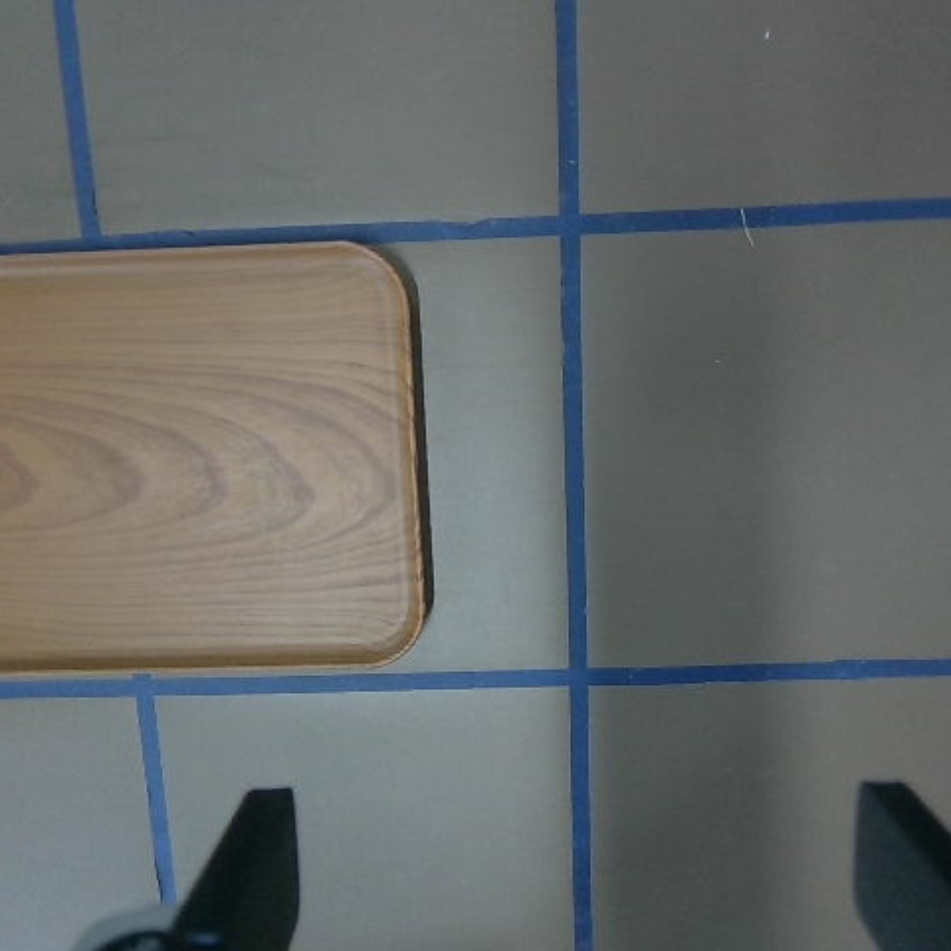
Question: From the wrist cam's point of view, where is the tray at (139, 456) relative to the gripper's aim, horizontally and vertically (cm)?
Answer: left by 20.3 cm and up by 3.4 cm

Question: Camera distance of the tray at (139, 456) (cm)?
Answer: 48.6 cm

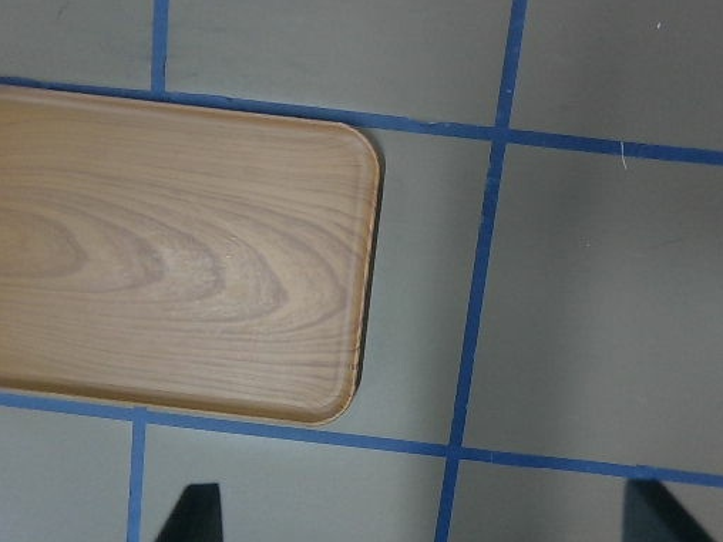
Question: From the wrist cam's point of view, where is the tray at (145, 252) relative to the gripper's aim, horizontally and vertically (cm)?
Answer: left by 17.5 cm and up by 2.9 cm

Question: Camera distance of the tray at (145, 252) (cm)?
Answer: 48.3 cm

